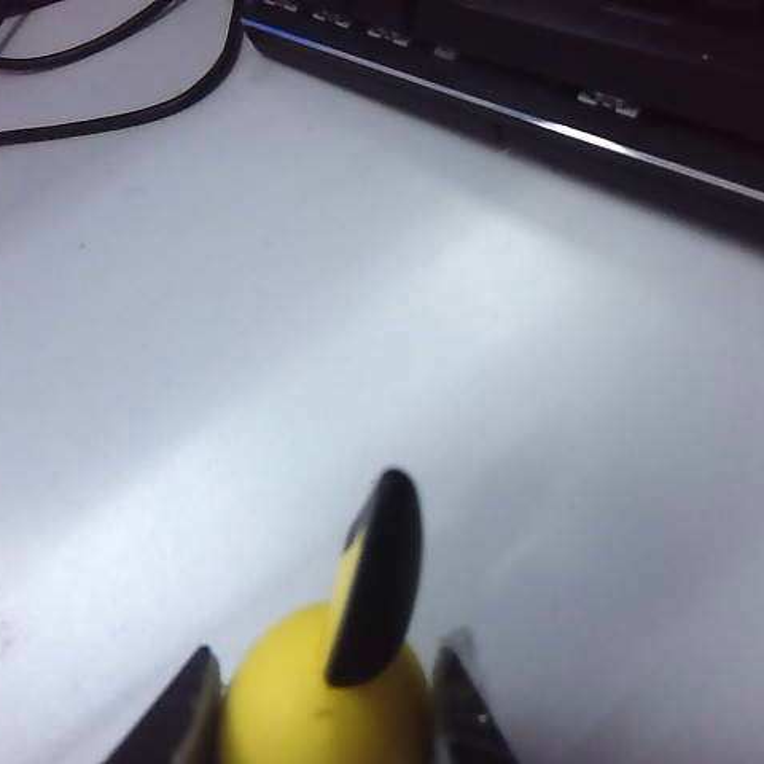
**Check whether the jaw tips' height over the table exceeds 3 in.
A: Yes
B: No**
B: No

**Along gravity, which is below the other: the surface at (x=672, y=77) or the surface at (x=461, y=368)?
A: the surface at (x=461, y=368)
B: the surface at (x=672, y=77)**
A: the surface at (x=461, y=368)

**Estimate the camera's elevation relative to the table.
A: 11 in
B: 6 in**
B: 6 in

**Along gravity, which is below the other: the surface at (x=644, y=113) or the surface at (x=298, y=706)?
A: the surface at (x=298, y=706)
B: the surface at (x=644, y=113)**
B: the surface at (x=644, y=113)

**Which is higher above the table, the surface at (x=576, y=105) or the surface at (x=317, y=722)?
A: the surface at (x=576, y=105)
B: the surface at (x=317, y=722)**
B: the surface at (x=317, y=722)

